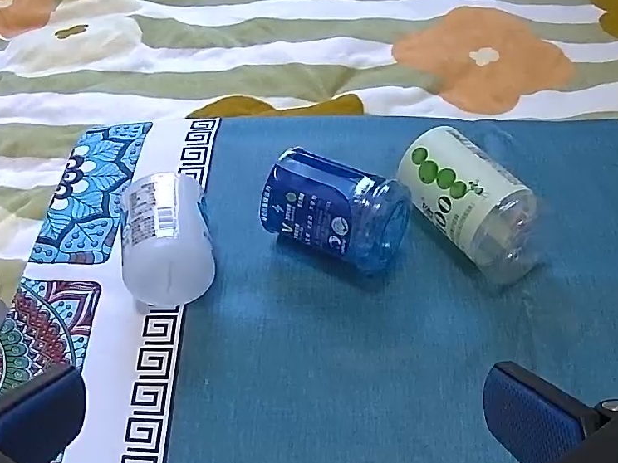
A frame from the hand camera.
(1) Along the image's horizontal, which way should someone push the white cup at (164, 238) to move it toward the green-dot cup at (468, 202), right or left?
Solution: Right.
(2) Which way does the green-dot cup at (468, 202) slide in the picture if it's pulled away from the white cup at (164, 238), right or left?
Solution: Right.
